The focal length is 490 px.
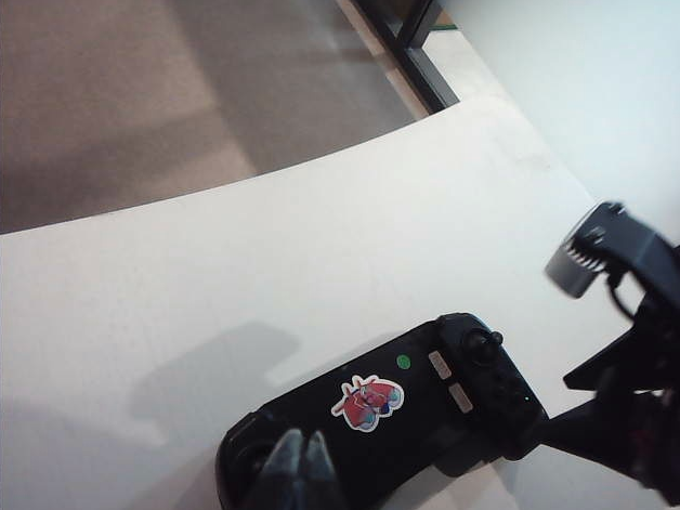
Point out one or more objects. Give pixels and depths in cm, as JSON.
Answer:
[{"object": "red-and-white sticker", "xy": [369, 401], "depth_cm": 31.2}, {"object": "remote control", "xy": [386, 431], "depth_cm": 30.5}]

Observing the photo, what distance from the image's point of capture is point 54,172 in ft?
3.77

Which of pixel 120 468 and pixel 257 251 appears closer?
pixel 120 468

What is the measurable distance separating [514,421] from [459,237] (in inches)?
7.27

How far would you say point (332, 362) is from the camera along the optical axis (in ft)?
1.16

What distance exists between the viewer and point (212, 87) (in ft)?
4.72

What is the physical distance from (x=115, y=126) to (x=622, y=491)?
1.29m

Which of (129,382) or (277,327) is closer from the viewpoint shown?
(129,382)

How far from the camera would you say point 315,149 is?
4.757ft

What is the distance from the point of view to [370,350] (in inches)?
13.26

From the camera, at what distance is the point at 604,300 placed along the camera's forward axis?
478 millimetres

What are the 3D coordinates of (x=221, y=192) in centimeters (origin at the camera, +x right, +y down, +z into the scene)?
(-9.4, -5.0, 39.3)

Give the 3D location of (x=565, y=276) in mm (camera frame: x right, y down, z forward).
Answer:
(118, 11, 255)

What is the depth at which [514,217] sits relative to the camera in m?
0.49

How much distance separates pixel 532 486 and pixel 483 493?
0.140 feet

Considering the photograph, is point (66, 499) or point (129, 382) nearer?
point (66, 499)

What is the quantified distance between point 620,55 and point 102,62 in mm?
1317

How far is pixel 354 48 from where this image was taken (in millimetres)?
1762
